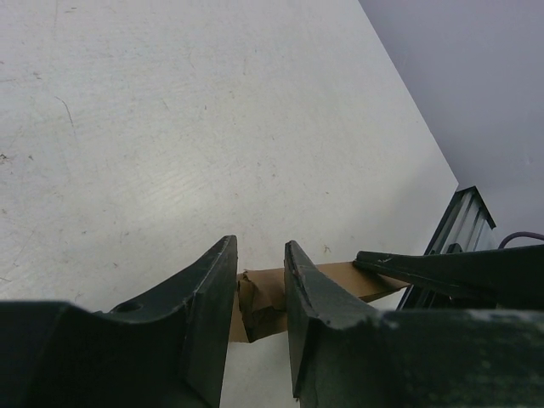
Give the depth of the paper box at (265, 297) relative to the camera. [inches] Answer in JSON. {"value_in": 5.7}
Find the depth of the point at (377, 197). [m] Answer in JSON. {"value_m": 0.403}
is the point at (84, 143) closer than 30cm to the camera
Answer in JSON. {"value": true}
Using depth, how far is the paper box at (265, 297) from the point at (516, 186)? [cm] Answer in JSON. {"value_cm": 66.9}
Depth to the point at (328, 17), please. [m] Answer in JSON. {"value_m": 0.482}
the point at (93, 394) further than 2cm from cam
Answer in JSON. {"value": true}
